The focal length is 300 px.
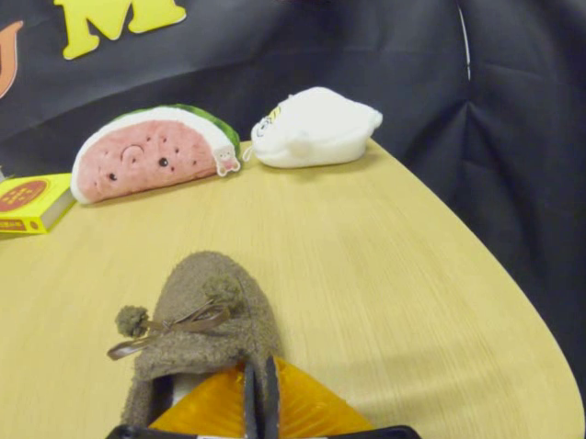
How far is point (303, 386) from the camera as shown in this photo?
0.108m

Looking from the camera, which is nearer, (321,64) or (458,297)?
(458,297)

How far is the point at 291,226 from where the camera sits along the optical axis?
1.005 feet

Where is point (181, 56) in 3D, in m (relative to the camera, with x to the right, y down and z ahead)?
(-0.254, -0.449, 0.563)

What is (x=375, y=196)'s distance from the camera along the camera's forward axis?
34.4cm

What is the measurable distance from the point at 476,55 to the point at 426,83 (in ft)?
0.600

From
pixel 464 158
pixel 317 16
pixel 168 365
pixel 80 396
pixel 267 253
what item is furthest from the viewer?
pixel 464 158

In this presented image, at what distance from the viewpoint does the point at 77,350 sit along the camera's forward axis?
6.98 inches

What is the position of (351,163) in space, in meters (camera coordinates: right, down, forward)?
(0.087, -0.094, 0.425)

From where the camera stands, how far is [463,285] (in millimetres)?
215

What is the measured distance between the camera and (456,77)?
618 millimetres

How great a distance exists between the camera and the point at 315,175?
40.0cm

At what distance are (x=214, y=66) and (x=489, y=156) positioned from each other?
717 mm

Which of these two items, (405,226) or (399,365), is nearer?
(399,365)

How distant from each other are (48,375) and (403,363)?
28.6 centimetres

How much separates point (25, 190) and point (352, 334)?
0.640 m

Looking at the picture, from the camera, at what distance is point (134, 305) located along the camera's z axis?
0.736 feet

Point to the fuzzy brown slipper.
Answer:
(209, 325)
